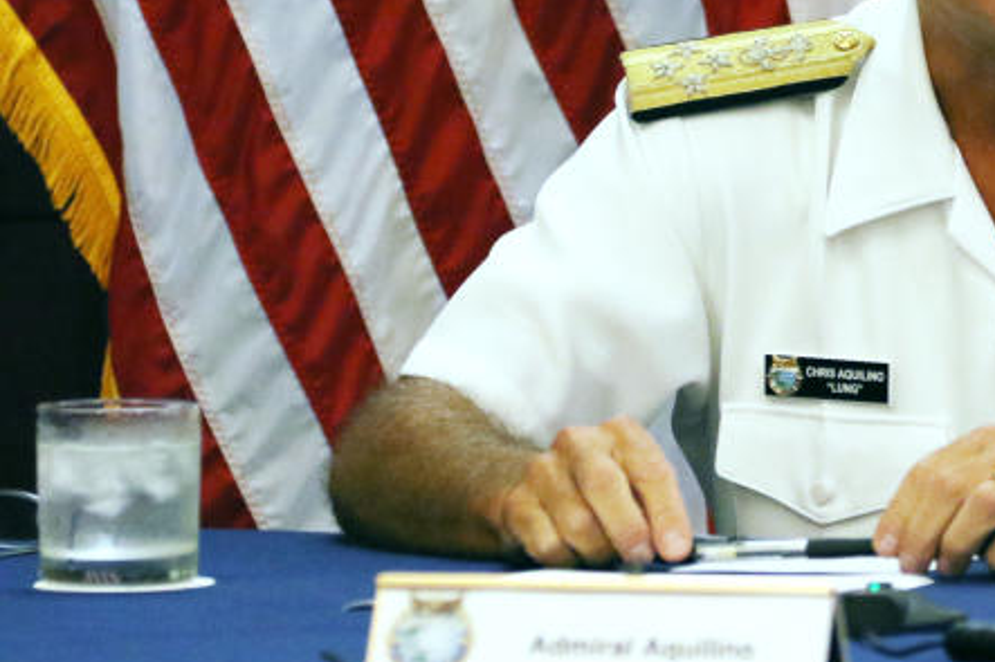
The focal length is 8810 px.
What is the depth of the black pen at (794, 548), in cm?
506.0
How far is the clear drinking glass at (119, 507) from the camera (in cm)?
499.0
